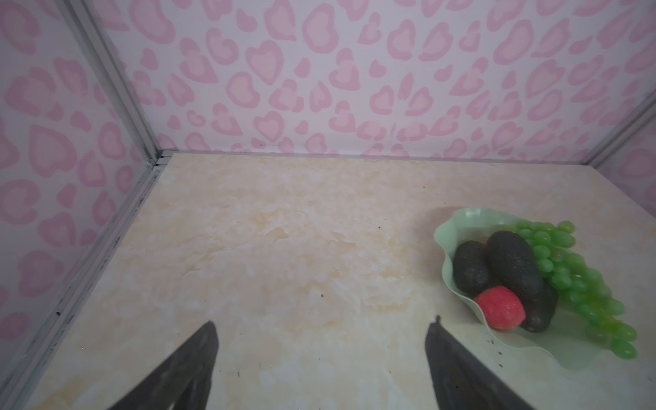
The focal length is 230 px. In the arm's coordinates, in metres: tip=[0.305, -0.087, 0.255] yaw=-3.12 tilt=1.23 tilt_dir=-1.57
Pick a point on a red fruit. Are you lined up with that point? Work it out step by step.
Red fruit: at (500, 303)
Going straight down, the gripper lands at: (301, 405)
Gap right in the picture ~ 0.263 m
Gap up in the picture ~ 0.094 m
Picture right, in the arm's axes = (cos(yaw), sin(yaw)) = (cos(-3.12), sin(-3.12)) = (-1.000, -0.022)
Picture up, in the arm's axes = (-sin(yaw), cos(yaw)) = (0.022, -1.000)
Move = gap right * picture right + gap up * picture up = 0.263 * (-1.000, -0.022) + 0.094 * (0.022, -1.000) = (-0.261, -0.100) m
Goal = tip + move = (0.305, -0.087) + (-0.261, -0.100) = (0.044, -0.187) m
Distance to move = sqrt((-0.261)**2 + (-0.100)**2) = 0.280 m
Lined up (within 0.02 m)? 0.280 >= 0.02, so no
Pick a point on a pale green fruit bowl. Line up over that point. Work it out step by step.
Pale green fruit bowl: at (563, 340)
Going straight down, the gripper lands at: (301, 405)
Gap right in the picture ~ 0.334 m
Gap up in the picture ~ 0.056 m
Picture right, in the arm's axes = (cos(yaw), sin(yaw)) = (cos(-3.12), sin(-3.12)) = (-1.000, -0.022)
Picture up, in the arm's axes = (-sin(yaw), cos(yaw)) = (0.022, -1.000)
Move = gap right * picture right + gap up * picture up = 0.334 * (-1.000, -0.022) + 0.056 * (0.022, -1.000) = (-0.333, -0.063) m
Goal = tip + move = (0.305, -0.087) + (-0.333, -0.063) = (-0.028, -0.150) m
Distance to move = sqrt((-0.333)**2 + (-0.063)**2) = 0.339 m
Lined up before the move (within 0.02 m)? 0.339 >= 0.02, so no
